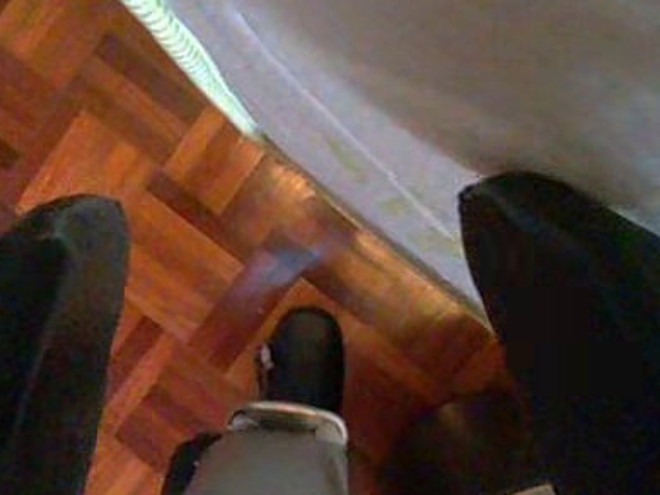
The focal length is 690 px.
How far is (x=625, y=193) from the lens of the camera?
8.4 centimetres

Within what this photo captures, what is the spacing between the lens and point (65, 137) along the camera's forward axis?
0.668m

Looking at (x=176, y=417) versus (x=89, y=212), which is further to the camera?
(x=176, y=417)

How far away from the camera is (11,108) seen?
67.0 centimetres

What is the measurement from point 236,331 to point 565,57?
0.615 metres

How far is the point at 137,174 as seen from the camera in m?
0.666

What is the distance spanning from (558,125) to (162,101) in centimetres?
62.7

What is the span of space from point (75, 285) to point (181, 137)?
61.5 cm

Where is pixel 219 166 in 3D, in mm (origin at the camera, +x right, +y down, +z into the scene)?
(-108, -79, 665)

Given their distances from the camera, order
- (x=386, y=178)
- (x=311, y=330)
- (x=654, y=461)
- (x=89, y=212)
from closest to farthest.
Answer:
(x=654, y=461) → (x=89, y=212) → (x=386, y=178) → (x=311, y=330)

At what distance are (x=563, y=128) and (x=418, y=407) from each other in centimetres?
60.5

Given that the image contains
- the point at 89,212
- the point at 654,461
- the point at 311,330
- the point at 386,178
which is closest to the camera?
the point at 654,461

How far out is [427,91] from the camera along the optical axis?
0.100 metres

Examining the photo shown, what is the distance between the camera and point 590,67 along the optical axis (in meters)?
0.070

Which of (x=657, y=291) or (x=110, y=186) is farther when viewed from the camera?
(x=110, y=186)

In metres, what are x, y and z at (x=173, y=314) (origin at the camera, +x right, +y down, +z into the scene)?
(-0.154, 0.066, 0.667)

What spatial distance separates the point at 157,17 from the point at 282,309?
46.8 centimetres

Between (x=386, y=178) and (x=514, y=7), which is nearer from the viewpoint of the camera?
(x=514, y=7)

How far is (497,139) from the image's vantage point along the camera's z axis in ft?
0.320

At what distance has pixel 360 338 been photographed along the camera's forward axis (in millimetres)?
663

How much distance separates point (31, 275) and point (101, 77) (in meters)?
0.654

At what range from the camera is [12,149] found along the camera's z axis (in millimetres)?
670

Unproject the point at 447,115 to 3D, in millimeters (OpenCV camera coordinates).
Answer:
(17, -19, 102)
